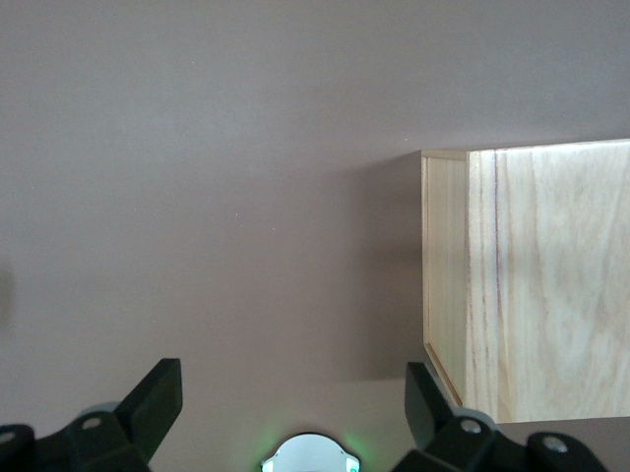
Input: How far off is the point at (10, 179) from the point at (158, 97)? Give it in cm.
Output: 29.0
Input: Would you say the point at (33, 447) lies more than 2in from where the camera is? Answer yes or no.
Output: yes
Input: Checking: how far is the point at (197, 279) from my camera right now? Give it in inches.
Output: 26.1
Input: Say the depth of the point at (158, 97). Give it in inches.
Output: 23.5
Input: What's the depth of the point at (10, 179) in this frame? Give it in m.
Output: 0.628
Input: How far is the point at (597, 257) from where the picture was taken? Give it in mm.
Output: 429
